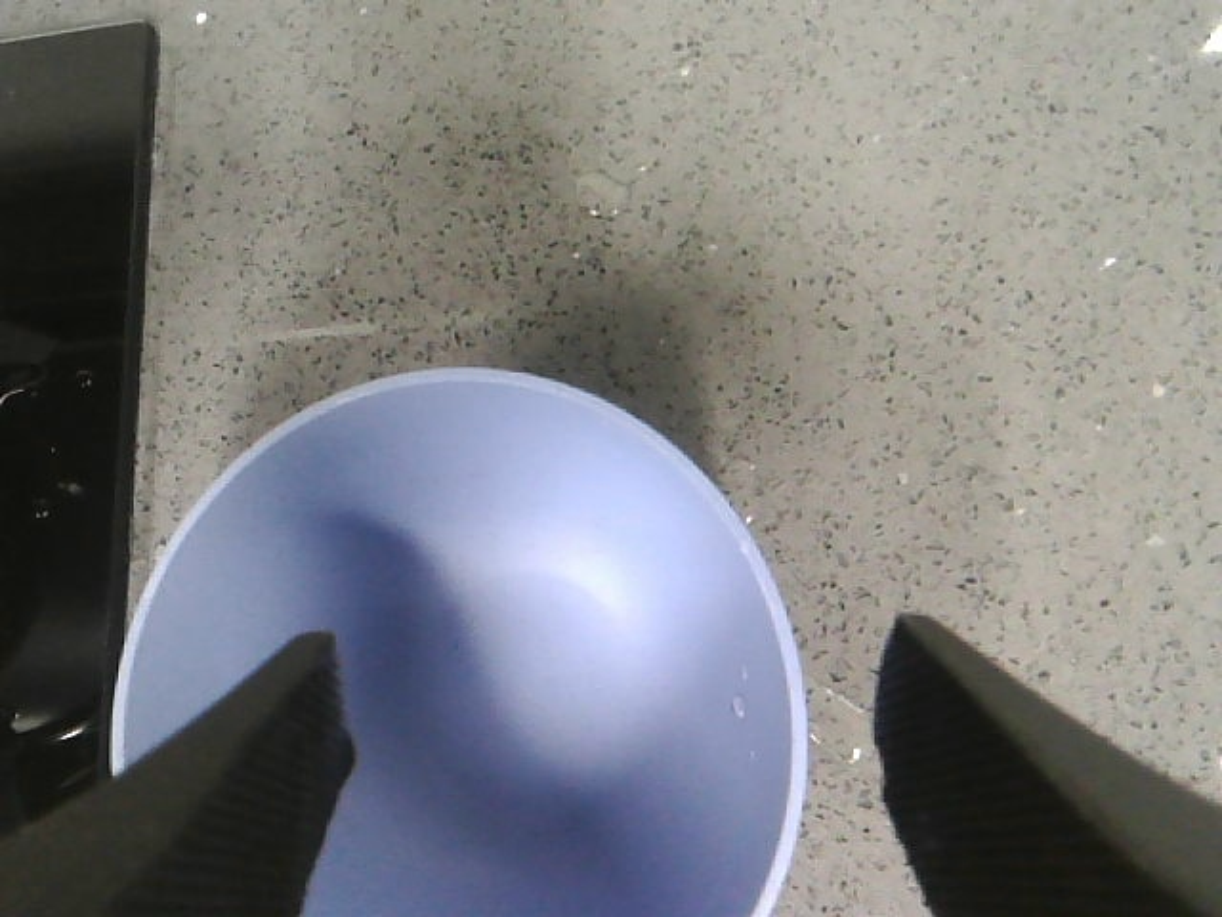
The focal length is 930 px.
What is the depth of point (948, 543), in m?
0.253
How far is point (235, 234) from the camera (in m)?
0.305
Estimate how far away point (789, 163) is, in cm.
28.1
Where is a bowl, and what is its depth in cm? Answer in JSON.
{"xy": [554, 610], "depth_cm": 25.7}
